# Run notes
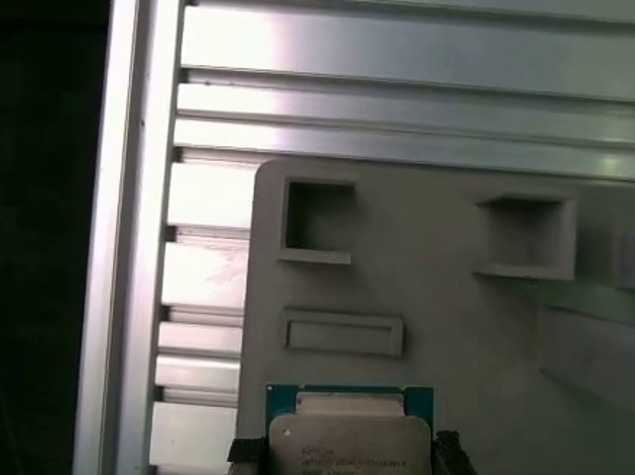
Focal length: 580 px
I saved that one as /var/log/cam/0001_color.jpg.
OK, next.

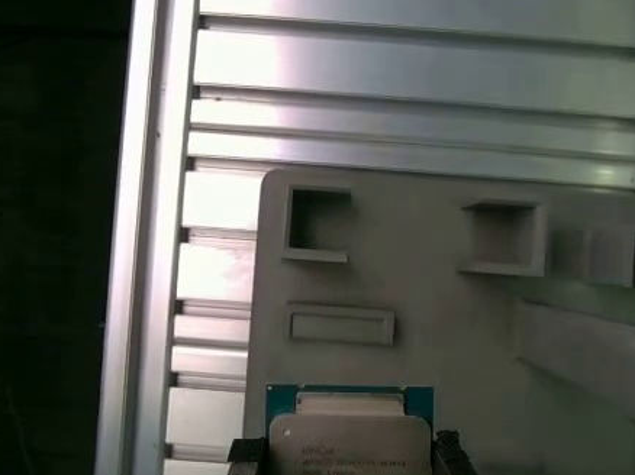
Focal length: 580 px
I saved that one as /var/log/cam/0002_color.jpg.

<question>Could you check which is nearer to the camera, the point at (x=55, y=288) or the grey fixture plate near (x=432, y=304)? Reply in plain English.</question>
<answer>Depth-wise, of the point at (x=55, y=288) and the grey fixture plate near (x=432, y=304), the nearer is the grey fixture plate near (x=432, y=304).</answer>
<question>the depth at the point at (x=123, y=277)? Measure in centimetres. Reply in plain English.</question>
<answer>The camera is separated from the point at (x=123, y=277) by 32 centimetres.</answer>
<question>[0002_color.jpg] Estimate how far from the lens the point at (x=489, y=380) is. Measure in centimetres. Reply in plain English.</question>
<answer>Looking through the camera, the point at (x=489, y=380) is about 31 centimetres away.</answer>
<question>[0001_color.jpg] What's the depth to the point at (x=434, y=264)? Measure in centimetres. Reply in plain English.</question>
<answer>Measured from the camera, the point at (x=434, y=264) is 28 centimetres away.</answer>
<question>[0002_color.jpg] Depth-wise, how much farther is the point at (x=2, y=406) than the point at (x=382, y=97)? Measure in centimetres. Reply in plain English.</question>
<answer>Depth-wise, the point at (x=2, y=406) exceeds the point at (x=382, y=97) by 81 centimetres.</answer>
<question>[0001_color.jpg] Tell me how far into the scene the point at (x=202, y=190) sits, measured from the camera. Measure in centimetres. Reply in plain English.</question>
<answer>The estimated depth of the point at (x=202, y=190) from the camera is 29 centimetres.</answer>
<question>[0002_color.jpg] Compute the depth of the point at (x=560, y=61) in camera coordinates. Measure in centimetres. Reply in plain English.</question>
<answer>Along the camera's viewing axis, the point at (x=560, y=61) is 32 centimetres out.</answer>
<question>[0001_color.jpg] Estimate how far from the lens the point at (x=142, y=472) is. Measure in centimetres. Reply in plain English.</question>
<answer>From where the picture was taken, the point at (x=142, y=472) is about 28 centimetres away.</answer>
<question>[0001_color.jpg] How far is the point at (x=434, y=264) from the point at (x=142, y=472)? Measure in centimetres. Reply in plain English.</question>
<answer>Measured point to point, the point at (x=434, y=264) and the point at (x=142, y=472) are 18 centimetres apart.</answer>
